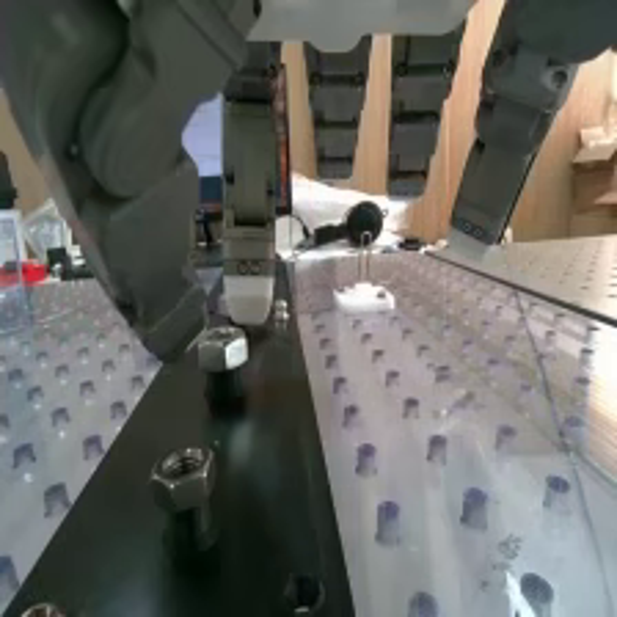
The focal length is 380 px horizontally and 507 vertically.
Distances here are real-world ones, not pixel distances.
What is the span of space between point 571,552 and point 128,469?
11.8cm

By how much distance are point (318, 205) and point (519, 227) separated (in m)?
2.184

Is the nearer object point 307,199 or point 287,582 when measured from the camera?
point 287,582

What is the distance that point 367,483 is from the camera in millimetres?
113

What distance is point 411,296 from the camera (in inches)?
11.77

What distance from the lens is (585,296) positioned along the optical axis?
0.271m

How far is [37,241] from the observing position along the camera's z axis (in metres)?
1.091

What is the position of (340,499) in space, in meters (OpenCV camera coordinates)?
(0.008, 0.041, 0.107)

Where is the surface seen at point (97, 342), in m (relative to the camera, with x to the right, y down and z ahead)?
(-0.141, 0.018, 0.247)

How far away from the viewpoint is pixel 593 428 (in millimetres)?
128

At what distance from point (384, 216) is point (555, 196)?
229.0 centimetres

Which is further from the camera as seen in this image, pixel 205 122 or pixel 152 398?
pixel 205 122

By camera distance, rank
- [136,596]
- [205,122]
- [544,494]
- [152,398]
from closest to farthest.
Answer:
[136,596], [544,494], [152,398], [205,122]

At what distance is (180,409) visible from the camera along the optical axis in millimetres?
142

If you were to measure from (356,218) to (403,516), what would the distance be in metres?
1.008

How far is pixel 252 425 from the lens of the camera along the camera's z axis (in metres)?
0.129

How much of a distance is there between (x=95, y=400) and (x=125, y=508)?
0.303 ft

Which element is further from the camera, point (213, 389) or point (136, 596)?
point (213, 389)

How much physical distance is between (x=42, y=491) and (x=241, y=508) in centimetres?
7.3

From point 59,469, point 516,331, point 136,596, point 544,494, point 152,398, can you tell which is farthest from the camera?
point 516,331

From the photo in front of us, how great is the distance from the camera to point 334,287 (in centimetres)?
33.8

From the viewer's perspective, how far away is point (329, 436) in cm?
13.6

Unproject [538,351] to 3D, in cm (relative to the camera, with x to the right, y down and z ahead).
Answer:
(11.4, 1.7, 18.9)
